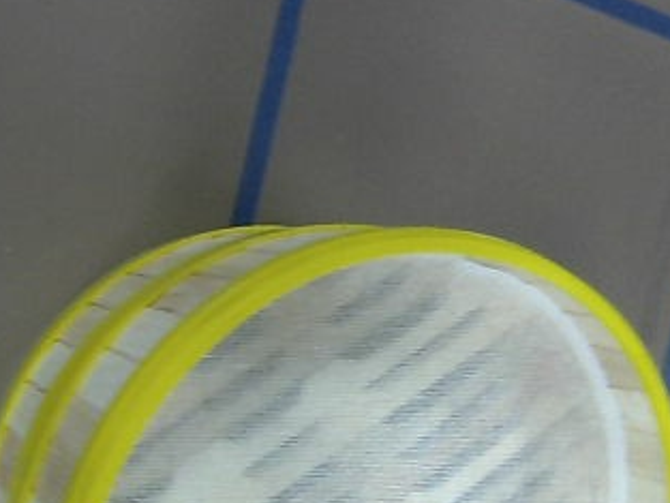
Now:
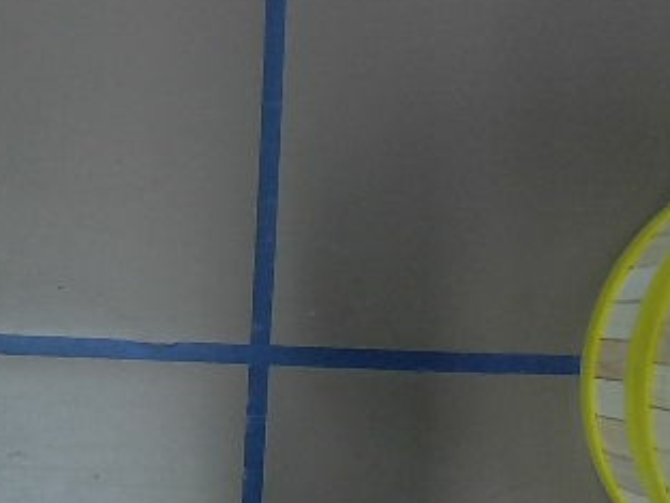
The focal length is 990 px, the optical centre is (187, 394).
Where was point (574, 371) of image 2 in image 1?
out of view
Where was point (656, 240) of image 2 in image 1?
[87, 311]
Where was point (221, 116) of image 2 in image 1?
out of view
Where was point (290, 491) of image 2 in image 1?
out of view
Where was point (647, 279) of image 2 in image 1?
[60, 365]
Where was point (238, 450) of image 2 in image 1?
out of view
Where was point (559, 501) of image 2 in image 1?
out of view
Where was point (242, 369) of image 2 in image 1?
out of view
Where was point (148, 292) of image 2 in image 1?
out of view
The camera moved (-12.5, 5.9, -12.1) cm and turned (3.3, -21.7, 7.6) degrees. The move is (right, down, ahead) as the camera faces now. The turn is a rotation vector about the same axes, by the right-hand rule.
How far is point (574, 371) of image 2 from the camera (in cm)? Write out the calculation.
Match in image 1: out of view, so can't triangulate
Estimated depth ≈ 49.4 cm
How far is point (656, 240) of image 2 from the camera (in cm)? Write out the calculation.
Match in image 1: (87, 311)
Lens distortion: small
Corrected for the turn = (87, 311) rotated by (-3.3, 21.7, -7.6) degrees = (462, 356)
Parallax in x = 462 - 656 = -194 px
Pixels from centre = 462 - 187 = 275 px
Depth = (focal length · move right - pixels from centre · move ahead) / parallax = (990 · (-12.5) - 275 · (-12.1)) / (-194) = (-12375 - (-3327.5)) / (-194) = -9047.5 / (-194) = 46.6 cm
